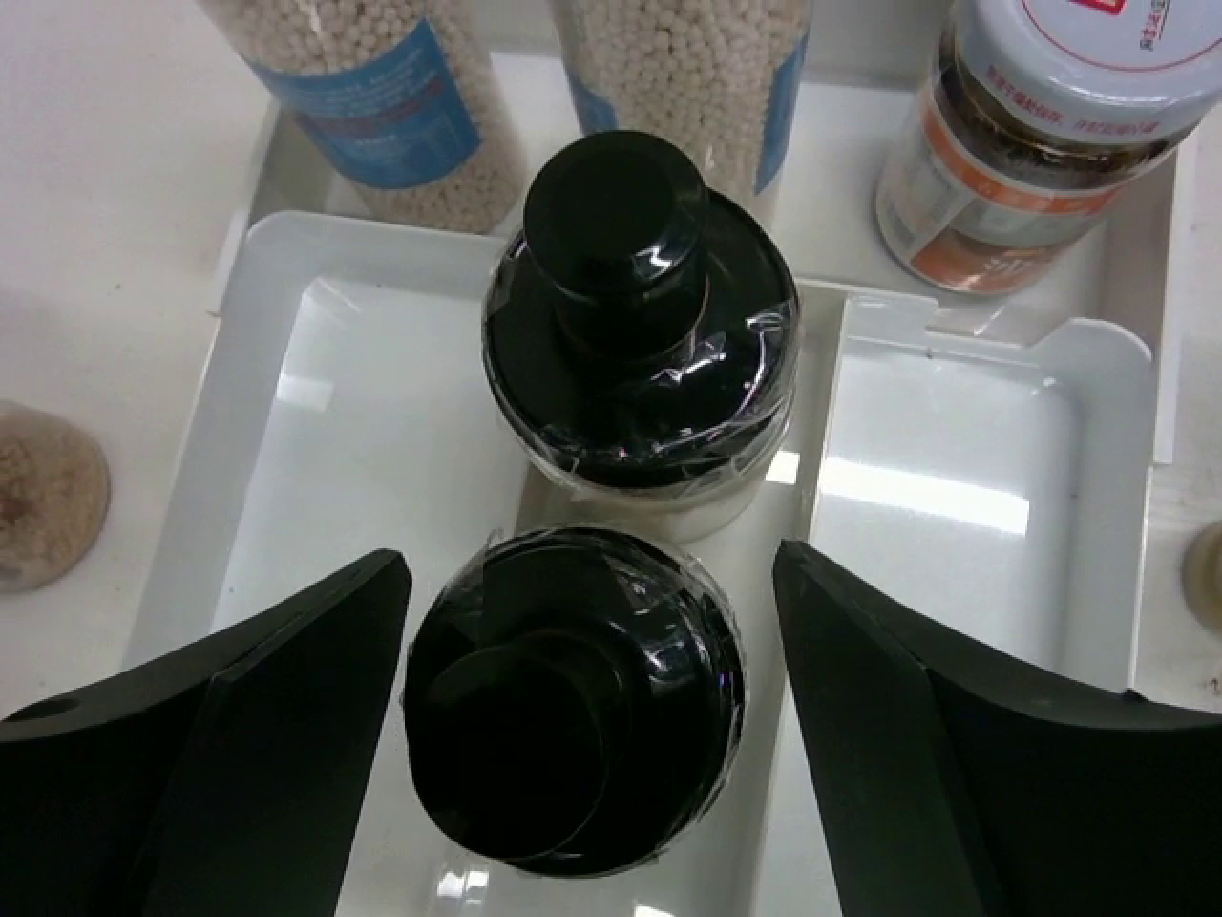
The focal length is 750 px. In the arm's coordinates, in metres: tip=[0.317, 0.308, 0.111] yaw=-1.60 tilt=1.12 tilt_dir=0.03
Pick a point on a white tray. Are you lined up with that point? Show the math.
White tray: at (346, 438)
Where the gripper would land if lowered vertically: (589, 562)
Gap right in the picture ≈ -0.097 m
Gap up in the picture ≈ 0.054 m
Picture right, in the arm's axes = (cos(yaw), sin(yaw)) = (cos(-1.60), sin(-1.60)) = (-0.029, -1.000)
Picture up, in the arm's axes = (-sin(yaw), cos(yaw)) = (1.000, -0.029)
Move = gap right × picture right + gap up × picture up = -0.097 × (-0.029, -1.000) + 0.054 × (1.000, -0.029) = (0.057, 0.095) m
New position = tip + move = (0.317, 0.308) + (0.057, 0.095) = (0.374, 0.403) m
Length of the move = √(0.057² + 0.095²) = 0.111 m
Lined up (within 0.02 m)? 0.111 ≥ 0.02, so no
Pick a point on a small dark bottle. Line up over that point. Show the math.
Small dark bottle: at (642, 339)
Where the gripper would land if lowered vertically: (589, 562)
Gap right in the picture ≈ 0.016 m
Gap up in the picture ≈ 0.027 m
Picture right, in the arm's axes = (cos(yaw), sin(yaw)) = (cos(-1.60), sin(-1.60)) = (-0.029, -1.000)
Picture up, in the arm's axes = (-sin(yaw), cos(yaw)) = (1.000, -0.029)
Move = gap right × picture right + gap up × picture up = 0.016 × (-0.029, -1.000) + 0.027 × (1.000, -0.029) = (0.027, -0.017) m
New position = tip + move = (0.317, 0.308) + (0.027, -0.017) = (0.344, 0.291) m
Length of the move = √(0.027² + (-0.017)²) = 0.032 m
Lined up already (within 0.02 m)? 0.032 ≥ 0.02, so no
